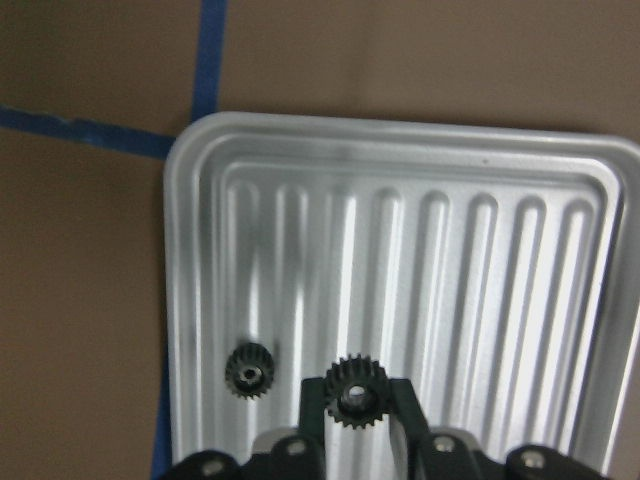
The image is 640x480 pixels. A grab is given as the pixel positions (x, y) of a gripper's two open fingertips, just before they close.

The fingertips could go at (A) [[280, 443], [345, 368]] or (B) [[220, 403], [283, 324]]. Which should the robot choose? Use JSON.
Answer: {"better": "B", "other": "misses"}

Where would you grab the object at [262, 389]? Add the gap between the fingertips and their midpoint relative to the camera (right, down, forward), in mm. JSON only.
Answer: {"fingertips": [[204, 351], [298, 379]], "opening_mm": 44, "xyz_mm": [-31, 56, 208]}

